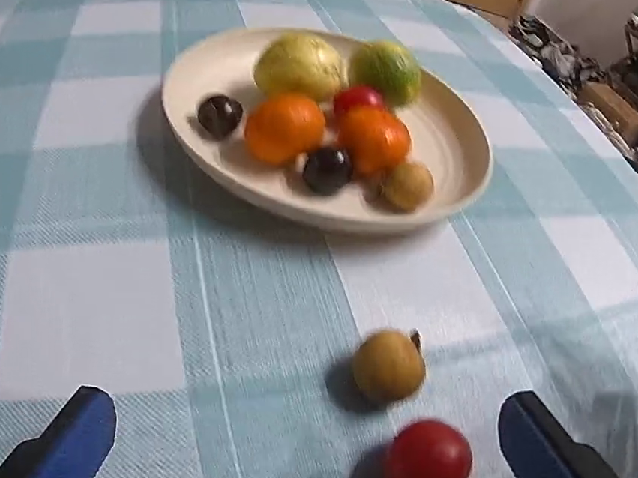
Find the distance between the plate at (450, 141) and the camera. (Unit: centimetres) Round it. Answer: 34 cm
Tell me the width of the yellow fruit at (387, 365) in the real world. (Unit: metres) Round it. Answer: 0.03 m
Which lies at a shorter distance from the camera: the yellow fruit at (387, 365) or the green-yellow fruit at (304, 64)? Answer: The yellow fruit
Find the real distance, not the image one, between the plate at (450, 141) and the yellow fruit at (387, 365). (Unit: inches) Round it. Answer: 9 in
